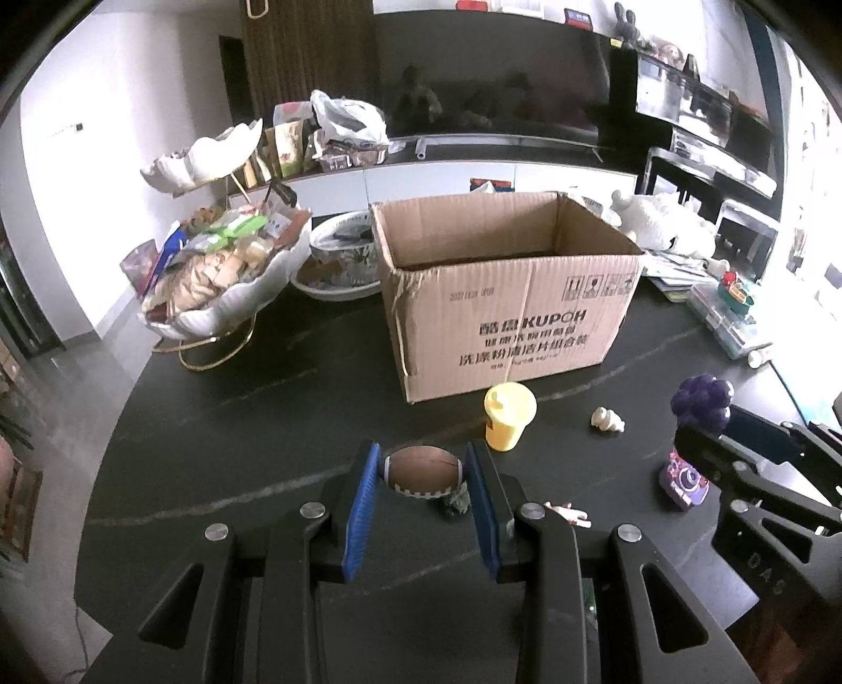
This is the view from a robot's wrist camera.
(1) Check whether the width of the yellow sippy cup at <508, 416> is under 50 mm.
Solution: Yes.
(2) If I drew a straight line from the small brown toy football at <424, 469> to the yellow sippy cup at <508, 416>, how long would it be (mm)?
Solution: 149 mm.
